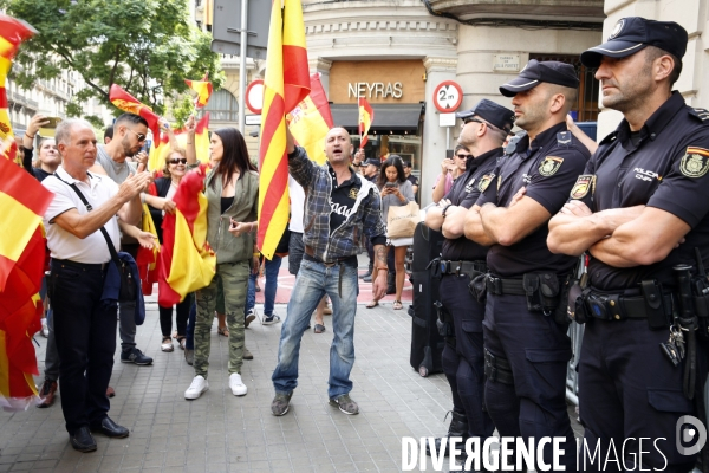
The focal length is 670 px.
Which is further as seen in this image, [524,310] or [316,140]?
[316,140]

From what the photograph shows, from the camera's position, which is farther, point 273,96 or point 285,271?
point 285,271

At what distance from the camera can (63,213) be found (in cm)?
419

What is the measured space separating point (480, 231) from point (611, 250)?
1.12 meters

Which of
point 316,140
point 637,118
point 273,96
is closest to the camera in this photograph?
point 637,118

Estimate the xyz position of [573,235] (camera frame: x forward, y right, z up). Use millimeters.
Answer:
(2857, 933, 3)

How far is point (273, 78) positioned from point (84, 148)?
4.41ft

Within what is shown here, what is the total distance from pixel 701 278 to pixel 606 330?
1.37ft

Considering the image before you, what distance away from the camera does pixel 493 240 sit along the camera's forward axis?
3.60 metres

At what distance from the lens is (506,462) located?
3727 millimetres

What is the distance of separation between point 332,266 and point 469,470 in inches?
73.4

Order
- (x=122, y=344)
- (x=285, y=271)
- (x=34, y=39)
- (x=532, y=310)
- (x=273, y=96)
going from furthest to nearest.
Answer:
1. (x=34, y=39)
2. (x=285, y=271)
3. (x=122, y=344)
4. (x=273, y=96)
5. (x=532, y=310)

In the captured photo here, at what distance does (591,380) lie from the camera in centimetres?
290

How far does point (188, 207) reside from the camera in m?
5.77

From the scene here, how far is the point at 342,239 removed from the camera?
5215 millimetres

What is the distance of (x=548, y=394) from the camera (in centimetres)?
337

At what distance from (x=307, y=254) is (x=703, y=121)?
325 cm

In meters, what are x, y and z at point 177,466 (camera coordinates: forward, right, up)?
(4.32, -1.14, -1.48)

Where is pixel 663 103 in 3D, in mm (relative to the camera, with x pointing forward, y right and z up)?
(2789, 1284, 552)

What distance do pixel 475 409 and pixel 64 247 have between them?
9.38 ft

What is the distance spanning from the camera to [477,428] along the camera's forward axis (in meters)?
4.23

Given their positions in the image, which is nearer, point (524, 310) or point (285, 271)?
point (524, 310)

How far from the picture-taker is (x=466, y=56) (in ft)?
59.4
